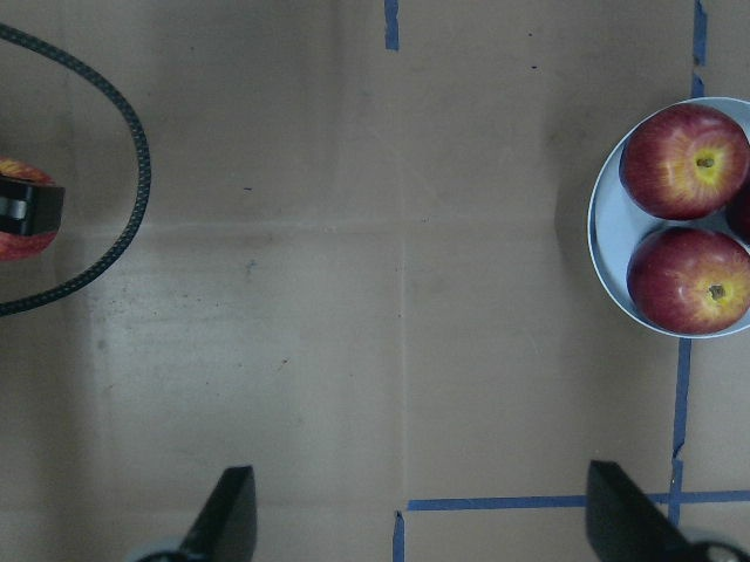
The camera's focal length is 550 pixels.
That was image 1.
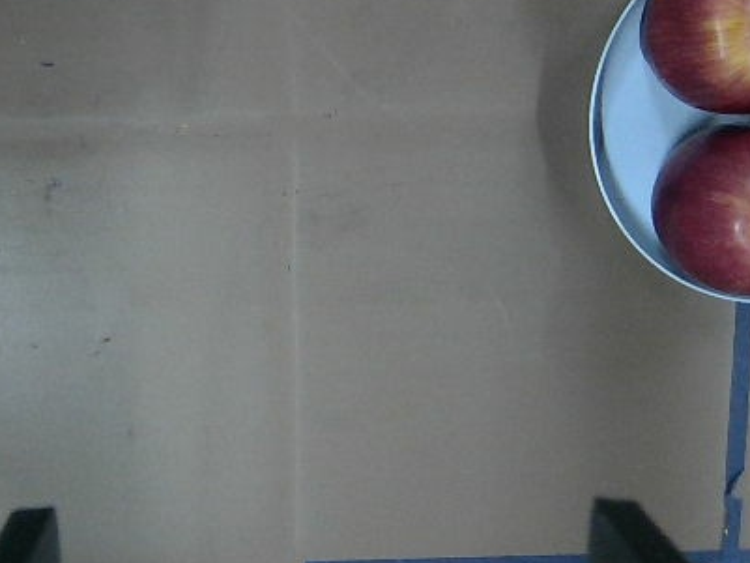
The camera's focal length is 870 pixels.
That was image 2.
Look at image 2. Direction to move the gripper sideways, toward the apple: right.
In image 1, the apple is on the right.
